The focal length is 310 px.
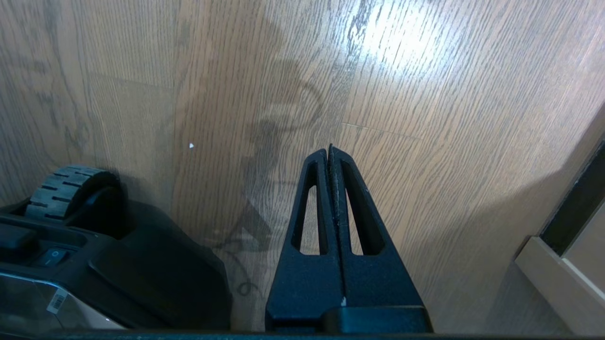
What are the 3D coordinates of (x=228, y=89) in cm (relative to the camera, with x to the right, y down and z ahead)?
(-10.8, -11.5, 44.2)

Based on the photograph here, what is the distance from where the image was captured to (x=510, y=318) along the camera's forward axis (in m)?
0.604

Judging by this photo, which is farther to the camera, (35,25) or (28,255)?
(35,25)

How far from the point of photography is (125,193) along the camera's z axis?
523 mm

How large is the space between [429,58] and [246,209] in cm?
36.9

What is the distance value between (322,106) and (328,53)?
74 mm

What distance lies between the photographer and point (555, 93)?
16.92 inches

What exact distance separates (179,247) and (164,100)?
0.236 metres

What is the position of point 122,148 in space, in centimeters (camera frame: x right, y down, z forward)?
(-29.2, -3.1, 48.9)

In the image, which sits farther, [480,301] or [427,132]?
[480,301]

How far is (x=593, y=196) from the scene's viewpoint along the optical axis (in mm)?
438

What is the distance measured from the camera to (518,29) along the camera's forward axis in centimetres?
39.9

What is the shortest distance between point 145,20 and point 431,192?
50.0 cm

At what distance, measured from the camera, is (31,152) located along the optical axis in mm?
500

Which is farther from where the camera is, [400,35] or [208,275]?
[208,275]

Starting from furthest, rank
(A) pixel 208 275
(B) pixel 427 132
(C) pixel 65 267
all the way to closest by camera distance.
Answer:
1. (A) pixel 208 275
2. (B) pixel 427 132
3. (C) pixel 65 267

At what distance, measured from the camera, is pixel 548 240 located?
49.6 cm

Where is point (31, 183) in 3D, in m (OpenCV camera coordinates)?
(-0.473, 0.028, 0.524)

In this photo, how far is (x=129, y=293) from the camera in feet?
1.064

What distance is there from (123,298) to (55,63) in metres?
0.358

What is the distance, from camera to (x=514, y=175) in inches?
18.96

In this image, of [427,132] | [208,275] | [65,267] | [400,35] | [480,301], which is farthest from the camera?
[480,301]

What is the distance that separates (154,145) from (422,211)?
457 millimetres
